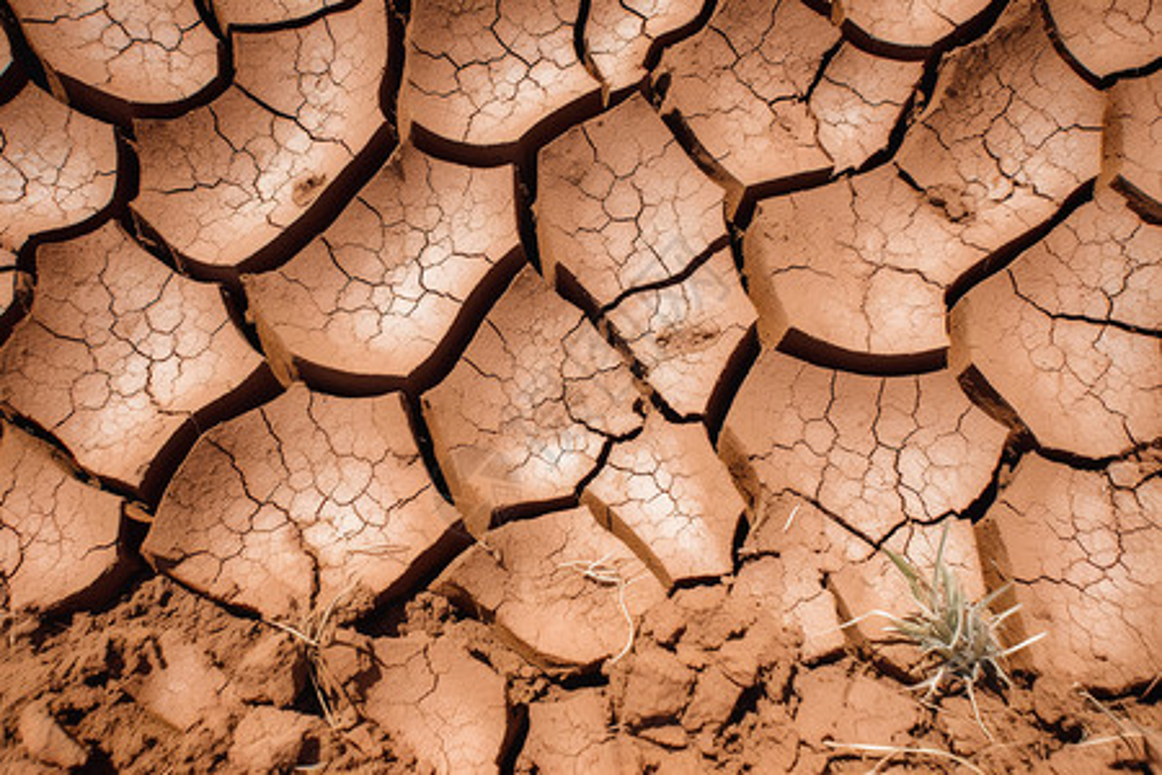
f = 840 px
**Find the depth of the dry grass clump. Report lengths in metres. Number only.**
0.505

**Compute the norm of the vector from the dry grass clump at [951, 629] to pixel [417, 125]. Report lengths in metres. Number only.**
0.506

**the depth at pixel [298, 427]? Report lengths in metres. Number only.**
0.574

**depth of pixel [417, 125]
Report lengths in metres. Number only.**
0.634

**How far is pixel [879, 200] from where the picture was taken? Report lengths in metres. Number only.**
0.637

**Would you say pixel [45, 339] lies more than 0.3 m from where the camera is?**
Yep

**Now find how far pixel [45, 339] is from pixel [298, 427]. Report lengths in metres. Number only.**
0.192

